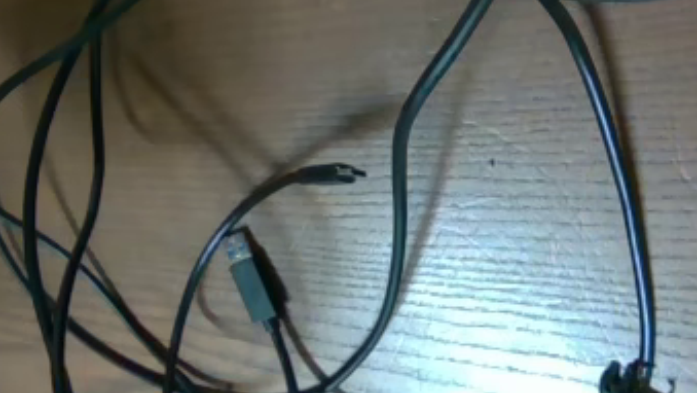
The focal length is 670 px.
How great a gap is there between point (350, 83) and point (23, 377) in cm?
26.9

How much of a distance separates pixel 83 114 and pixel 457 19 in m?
0.177

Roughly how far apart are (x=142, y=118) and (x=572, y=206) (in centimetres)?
18.3

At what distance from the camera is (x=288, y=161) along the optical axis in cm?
27.3

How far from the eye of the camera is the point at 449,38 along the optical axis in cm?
23.5

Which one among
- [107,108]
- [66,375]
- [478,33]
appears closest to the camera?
[478,33]

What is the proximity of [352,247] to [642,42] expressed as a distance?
5.05 inches

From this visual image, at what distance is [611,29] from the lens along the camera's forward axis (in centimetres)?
21.9

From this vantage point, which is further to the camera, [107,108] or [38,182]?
[38,182]

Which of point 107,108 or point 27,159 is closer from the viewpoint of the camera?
point 107,108

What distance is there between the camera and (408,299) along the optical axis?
10.67 inches

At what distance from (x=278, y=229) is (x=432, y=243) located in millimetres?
67

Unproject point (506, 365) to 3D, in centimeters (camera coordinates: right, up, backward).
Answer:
(6.2, -6.6, -26.3)

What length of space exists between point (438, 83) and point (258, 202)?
0.304 ft

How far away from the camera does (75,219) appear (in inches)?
12.81

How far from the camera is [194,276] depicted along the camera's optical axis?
0.996ft

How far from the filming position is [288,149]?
27.2cm

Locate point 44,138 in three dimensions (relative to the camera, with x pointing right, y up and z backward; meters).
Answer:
(-0.148, 0.028, -0.317)

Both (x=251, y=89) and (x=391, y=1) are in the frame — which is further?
(x=251, y=89)

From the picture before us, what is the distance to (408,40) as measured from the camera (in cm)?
24.3

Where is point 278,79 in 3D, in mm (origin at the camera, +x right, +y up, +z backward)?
(-28, 46, -265)

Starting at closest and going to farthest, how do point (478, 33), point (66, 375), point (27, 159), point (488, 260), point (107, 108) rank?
1. point (478, 33)
2. point (488, 260)
3. point (107, 108)
4. point (27, 159)
5. point (66, 375)

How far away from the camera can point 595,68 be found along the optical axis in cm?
22.3
